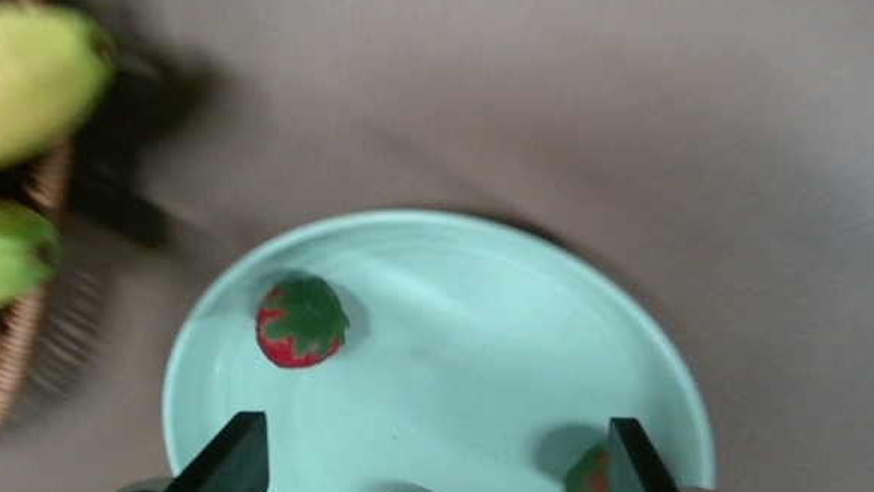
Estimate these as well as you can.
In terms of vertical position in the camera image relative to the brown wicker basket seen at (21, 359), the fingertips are further down.
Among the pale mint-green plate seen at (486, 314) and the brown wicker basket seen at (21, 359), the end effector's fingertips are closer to the pale mint-green plate.
